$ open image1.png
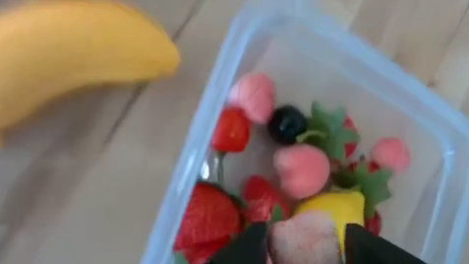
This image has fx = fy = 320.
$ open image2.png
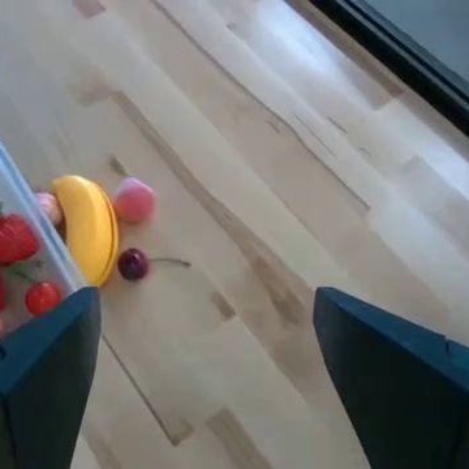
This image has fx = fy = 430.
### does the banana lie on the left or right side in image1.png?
Left.

